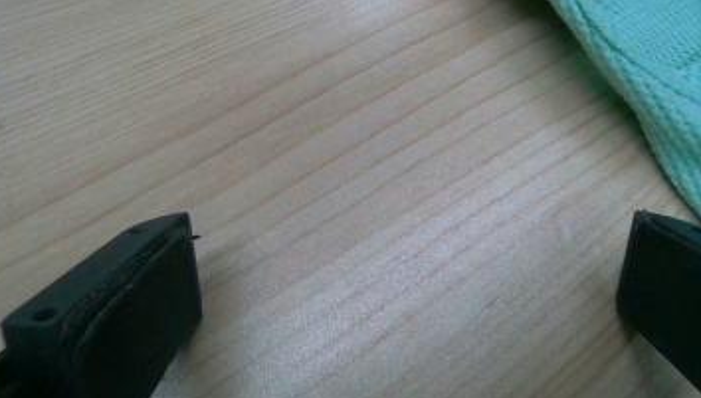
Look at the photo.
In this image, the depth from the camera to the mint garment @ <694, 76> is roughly 11.5 cm.
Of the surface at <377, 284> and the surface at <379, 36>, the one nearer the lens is the surface at <377, 284>.
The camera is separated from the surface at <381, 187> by 10.9 cm.
